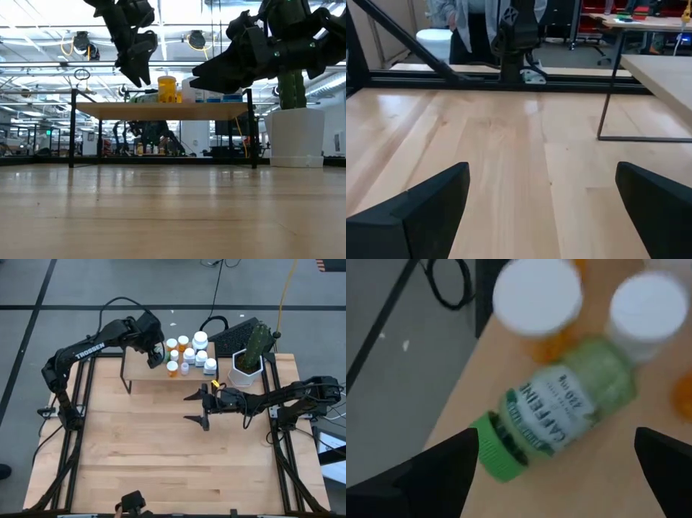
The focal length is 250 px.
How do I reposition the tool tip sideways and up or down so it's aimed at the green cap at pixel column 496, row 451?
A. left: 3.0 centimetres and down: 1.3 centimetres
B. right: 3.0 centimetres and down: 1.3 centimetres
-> A
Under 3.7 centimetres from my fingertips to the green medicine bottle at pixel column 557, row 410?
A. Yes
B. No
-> A
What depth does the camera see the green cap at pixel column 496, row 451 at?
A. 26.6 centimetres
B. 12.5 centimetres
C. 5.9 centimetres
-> B
